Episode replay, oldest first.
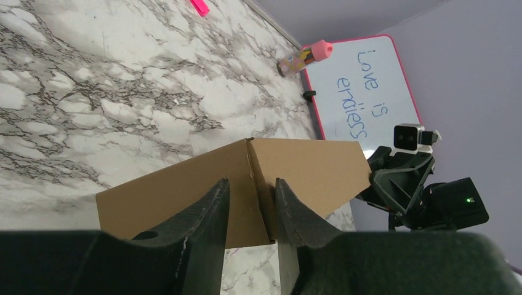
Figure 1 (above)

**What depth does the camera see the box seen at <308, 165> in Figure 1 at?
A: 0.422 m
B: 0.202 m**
B: 0.202 m

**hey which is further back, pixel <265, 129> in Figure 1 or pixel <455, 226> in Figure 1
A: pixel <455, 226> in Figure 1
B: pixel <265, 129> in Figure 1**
B: pixel <265, 129> in Figure 1

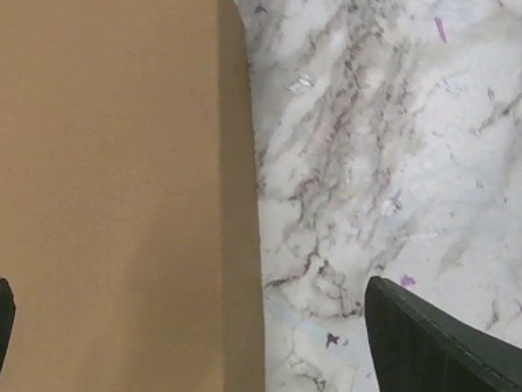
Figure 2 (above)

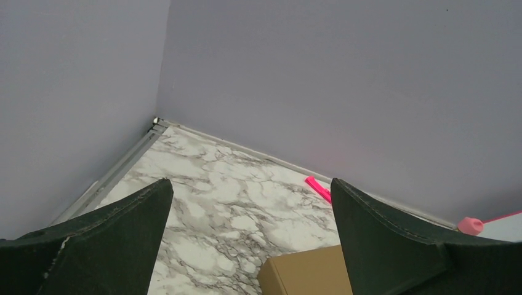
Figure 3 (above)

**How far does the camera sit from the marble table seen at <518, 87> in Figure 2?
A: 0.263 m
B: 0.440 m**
A: 0.263 m

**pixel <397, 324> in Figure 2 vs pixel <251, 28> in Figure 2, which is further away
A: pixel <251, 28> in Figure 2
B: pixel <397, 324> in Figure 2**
A: pixel <251, 28> in Figure 2

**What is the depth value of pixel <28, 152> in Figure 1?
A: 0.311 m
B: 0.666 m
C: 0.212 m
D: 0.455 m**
C: 0.212 m

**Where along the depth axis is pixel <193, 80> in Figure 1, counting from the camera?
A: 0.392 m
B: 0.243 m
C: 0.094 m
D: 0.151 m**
A: 0.392 m

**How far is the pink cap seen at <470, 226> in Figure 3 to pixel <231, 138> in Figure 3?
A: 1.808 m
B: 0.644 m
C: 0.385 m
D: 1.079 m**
B: 0.644 m

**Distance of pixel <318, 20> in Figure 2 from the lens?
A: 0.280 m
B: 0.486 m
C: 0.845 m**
A: 0.280 m

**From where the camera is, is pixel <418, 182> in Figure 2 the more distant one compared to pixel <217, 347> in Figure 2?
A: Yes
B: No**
A: Yes

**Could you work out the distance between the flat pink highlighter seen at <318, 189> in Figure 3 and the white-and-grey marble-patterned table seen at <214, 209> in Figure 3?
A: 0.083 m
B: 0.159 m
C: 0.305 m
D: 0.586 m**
C: 0.305 m

